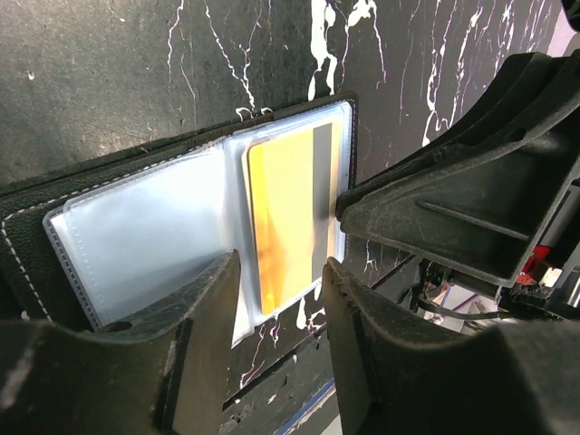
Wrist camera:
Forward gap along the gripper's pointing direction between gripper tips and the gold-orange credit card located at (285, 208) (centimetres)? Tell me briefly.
It's 2.6 centimeters.
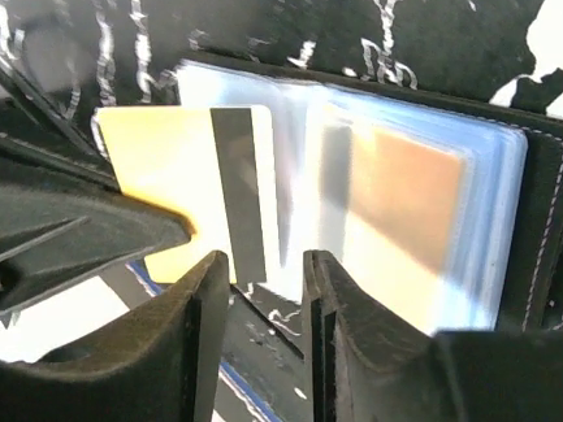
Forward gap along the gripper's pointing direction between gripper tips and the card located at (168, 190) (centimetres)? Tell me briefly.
It's 3.3 centimeters.
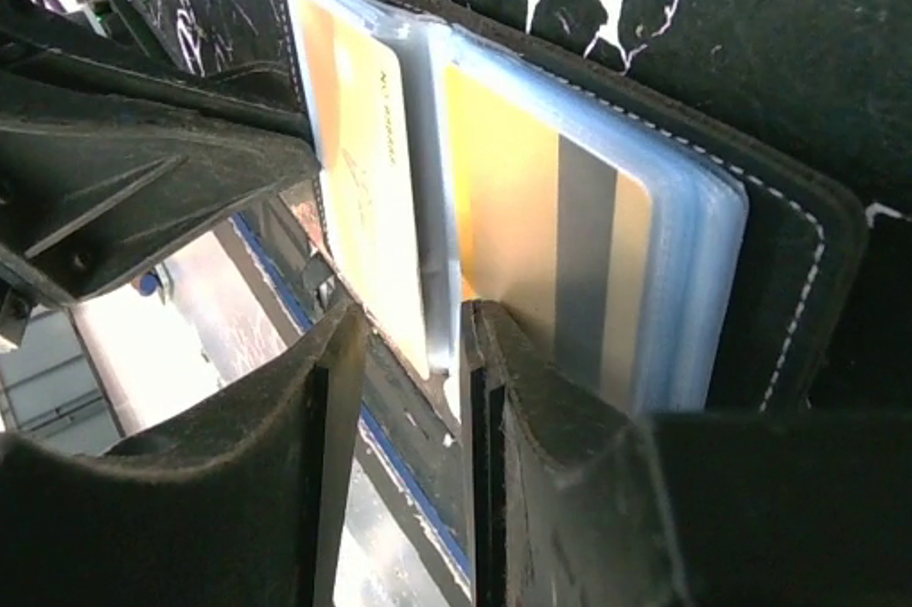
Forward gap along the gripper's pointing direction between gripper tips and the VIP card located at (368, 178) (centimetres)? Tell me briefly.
It's 3.4 centimeters.
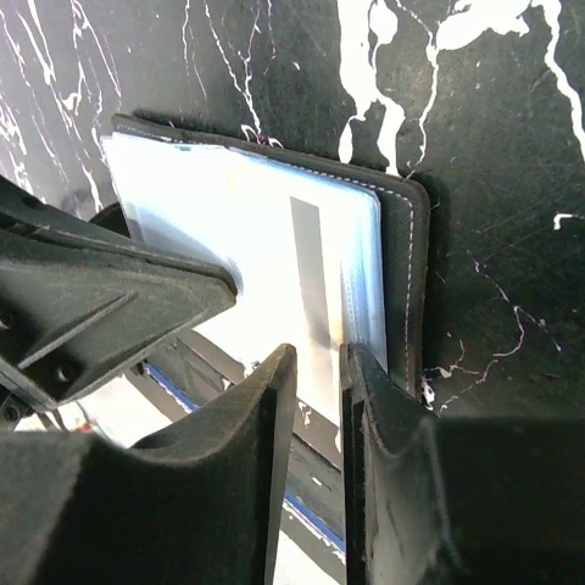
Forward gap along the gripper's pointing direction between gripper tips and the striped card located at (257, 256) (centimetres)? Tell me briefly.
It's 3.7 centimeters.
